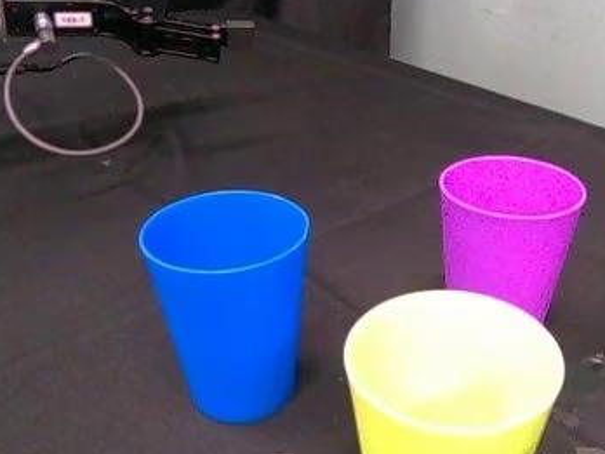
| the purple cup at pixel (510, 233) to the yellow-green cup at pixel (452, 428) dist (centimeters) | 12.1 |
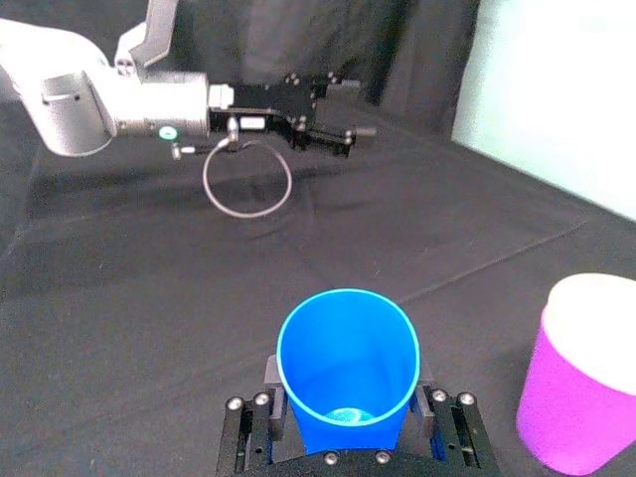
| point (418, 109) to point (191, 404) dist (centimeters) | 79.5 |
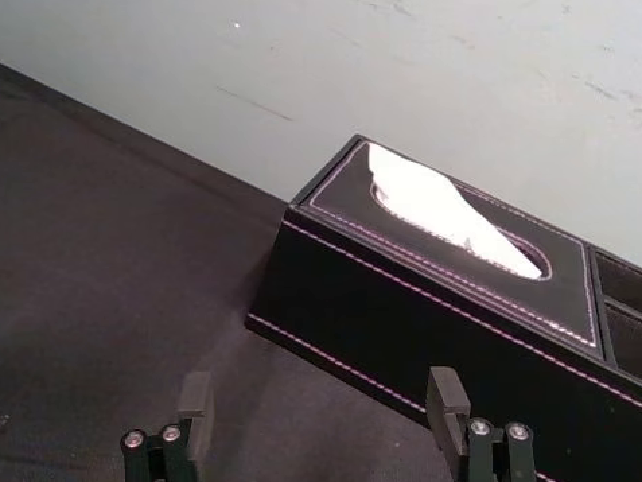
| point (621, 259) to point (610, 26) dist (centimeters) | 29.4 |
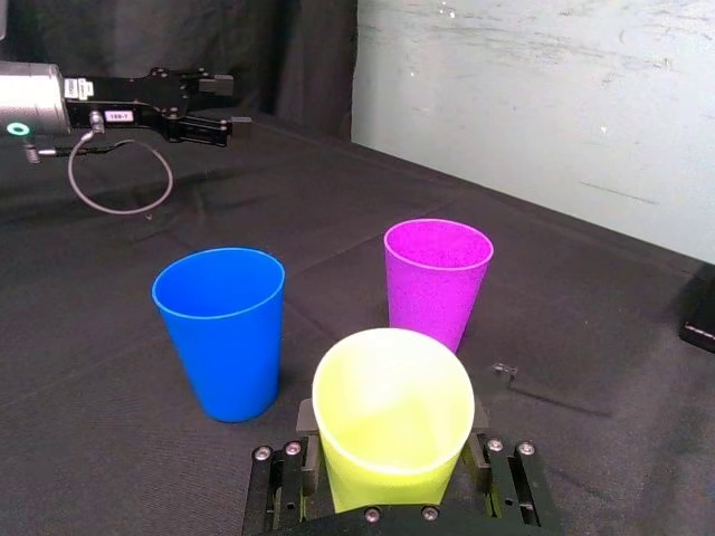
| point (273, 348) to point (130, 41) dist (centimeters) | 74.2 |
